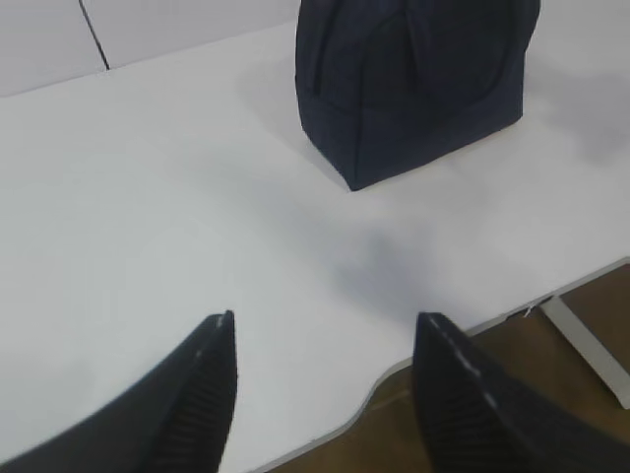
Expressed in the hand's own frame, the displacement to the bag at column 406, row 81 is 7.7 centimeters to the right, 3.3 centimeters up and 34.9 centimeters forward.
